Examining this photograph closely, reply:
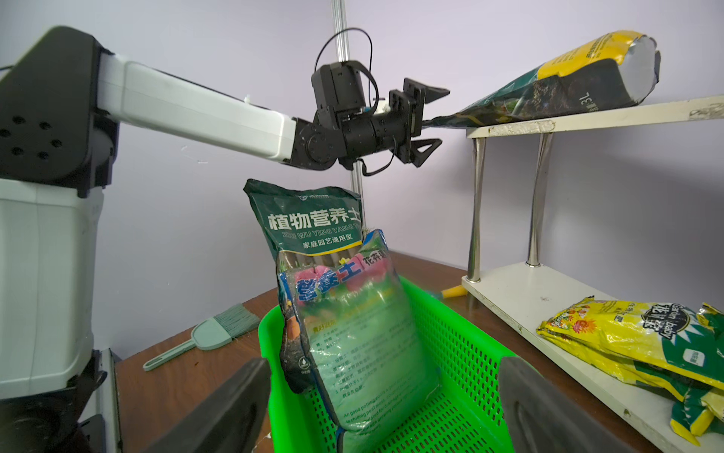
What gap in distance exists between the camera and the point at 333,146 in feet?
1.256

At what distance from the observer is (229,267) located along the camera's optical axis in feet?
2.284

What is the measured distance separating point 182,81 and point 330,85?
18.2 centimetres

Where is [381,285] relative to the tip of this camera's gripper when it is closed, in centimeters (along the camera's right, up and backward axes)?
(1.3, -2.8, -27.2)

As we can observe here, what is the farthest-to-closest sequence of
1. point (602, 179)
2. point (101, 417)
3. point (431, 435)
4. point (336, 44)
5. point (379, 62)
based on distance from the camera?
point (336, 44) → point (379, 62) → point (602, 179) → point (101, 417) → point (431, 435)

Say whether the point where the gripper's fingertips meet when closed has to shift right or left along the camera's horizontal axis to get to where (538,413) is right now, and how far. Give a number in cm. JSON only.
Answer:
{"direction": "right", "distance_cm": 4.5}

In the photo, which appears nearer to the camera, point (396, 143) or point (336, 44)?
point (396, 143)

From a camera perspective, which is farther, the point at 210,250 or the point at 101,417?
the point at 210,250

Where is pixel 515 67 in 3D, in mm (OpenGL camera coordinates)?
(298, 302, -516)

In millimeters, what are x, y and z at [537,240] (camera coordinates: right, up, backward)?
(362, -27, -543)

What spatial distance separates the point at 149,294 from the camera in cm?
57.9

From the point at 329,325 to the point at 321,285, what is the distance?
0.049 m

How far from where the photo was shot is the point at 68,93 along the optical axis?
23.6 centimetres

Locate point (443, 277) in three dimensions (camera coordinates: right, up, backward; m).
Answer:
(0.206, -0.128, -0.695)

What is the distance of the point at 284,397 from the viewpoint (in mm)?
287

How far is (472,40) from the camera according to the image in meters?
0.558

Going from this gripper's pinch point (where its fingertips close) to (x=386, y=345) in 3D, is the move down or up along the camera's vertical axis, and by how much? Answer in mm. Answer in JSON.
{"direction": "down", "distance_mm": 95}

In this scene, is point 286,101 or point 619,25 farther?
point 286,101

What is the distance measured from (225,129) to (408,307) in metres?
0.335

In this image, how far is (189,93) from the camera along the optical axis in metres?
0.289

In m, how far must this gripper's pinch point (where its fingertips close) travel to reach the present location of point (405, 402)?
0.287

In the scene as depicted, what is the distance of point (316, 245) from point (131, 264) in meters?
0.447

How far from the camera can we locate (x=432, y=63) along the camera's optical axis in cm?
63.2

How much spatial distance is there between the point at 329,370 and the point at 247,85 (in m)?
0.706

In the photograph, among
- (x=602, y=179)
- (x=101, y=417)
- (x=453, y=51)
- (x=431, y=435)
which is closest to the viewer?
(x=431, y=435)

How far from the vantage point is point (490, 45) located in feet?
1.762

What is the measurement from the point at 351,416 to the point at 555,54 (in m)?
0.642
